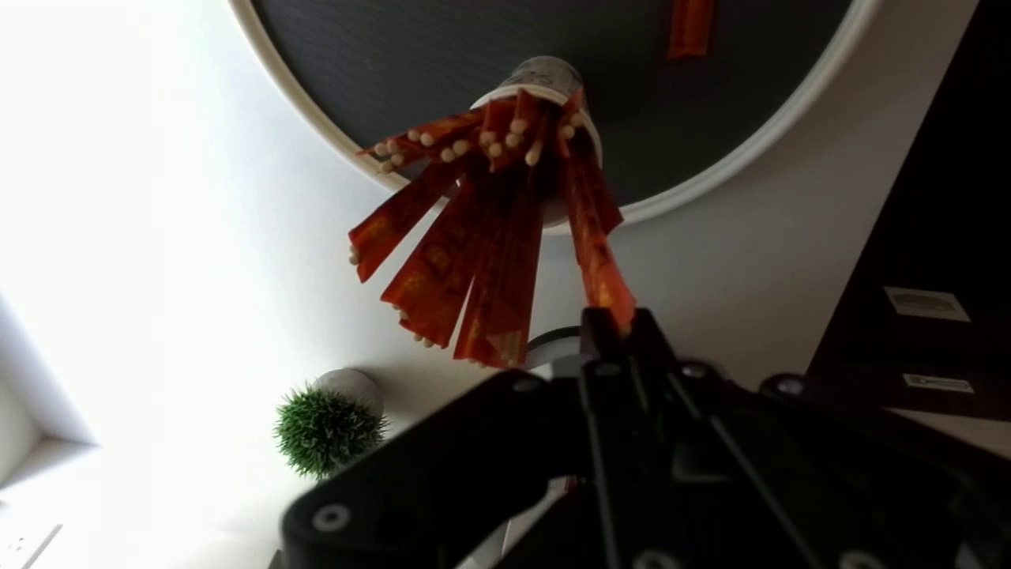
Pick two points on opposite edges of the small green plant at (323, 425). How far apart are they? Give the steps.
True size ≈ 9.7 cm
Edges: (283, 452), (357, 404)
Size in the image = √((357 - 283)² + (452 - 404)²) = 88 px
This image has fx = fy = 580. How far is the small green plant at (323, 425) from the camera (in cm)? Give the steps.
Distance = focal length · true size / size in the image = 580 · 9.7 / 88 = 63.9 cm
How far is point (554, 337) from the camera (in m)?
0.591
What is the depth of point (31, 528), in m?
0.786
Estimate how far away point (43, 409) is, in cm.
83.2
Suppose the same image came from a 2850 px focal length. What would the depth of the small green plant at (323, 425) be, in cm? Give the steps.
Distance = focal length · true size / size in the image = 2850 · 9.7 / 88 = 314.1 cm
